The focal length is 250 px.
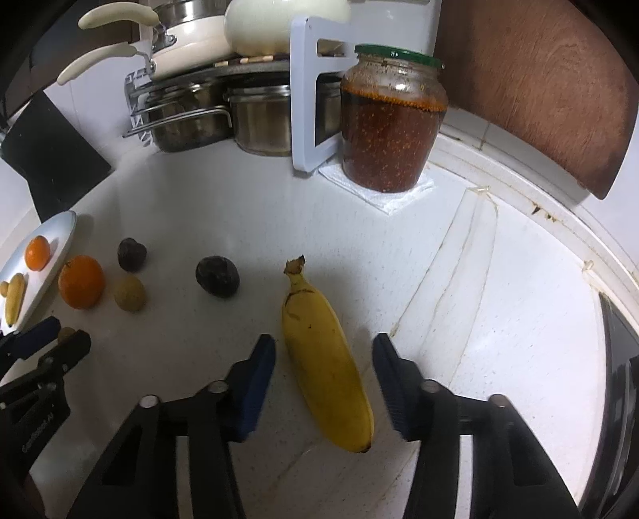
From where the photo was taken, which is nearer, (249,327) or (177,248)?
(249,327)

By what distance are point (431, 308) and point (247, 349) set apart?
0.12 meters

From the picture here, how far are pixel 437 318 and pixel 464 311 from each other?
2.5 cm

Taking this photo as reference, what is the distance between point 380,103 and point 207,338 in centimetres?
21.5

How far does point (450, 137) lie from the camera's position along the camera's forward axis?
270 millimetres

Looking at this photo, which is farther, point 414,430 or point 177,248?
point 177,248

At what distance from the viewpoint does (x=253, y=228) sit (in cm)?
19.9

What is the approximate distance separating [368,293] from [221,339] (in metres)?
0.10

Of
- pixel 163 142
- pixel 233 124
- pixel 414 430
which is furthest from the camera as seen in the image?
pixel 163 142

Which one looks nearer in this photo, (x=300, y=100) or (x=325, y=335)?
(x=325, y=335)

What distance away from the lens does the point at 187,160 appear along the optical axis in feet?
0.95

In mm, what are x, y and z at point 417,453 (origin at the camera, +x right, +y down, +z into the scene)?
(50, 96, 99)

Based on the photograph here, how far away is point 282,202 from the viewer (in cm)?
22.3

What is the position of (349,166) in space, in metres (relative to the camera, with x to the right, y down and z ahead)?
(0.027, -0.111, 0.236)

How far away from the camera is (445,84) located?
7.90 inches

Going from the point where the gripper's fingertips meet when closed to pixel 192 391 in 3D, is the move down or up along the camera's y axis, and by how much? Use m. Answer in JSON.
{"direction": "down", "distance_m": 0.031}

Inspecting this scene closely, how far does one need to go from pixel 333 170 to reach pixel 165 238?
186mm

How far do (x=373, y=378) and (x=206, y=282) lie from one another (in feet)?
0.38

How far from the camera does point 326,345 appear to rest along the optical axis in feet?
0.37

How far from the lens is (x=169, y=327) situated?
0.14 metres

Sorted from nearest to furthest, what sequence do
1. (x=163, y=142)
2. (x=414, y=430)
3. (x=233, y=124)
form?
(x=414, y=430), (x=233, y=124), (x=163, y=142)

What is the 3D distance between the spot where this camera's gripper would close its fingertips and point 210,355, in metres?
0.07

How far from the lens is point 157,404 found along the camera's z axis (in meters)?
0.06

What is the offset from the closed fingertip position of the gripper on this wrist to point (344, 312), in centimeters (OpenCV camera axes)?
(1.2, -1.2, 2.5)

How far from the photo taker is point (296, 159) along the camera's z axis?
0.719 feet

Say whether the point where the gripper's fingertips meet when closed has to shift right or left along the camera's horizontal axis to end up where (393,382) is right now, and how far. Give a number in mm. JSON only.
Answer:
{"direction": "right", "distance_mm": 25}

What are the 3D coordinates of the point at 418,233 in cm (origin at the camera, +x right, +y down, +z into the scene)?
(8.4, -3.6, 20.4)
